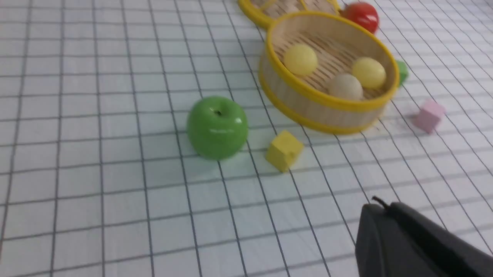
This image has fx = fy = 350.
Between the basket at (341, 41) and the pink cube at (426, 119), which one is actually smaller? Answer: The pink cube
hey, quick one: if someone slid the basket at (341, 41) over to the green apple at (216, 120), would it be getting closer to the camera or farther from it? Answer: Closer
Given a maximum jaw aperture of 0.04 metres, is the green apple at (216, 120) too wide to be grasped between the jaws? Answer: Yes
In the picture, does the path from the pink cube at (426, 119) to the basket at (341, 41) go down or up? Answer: Up
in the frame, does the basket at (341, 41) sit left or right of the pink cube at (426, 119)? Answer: Left
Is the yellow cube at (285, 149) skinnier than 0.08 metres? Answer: Yes
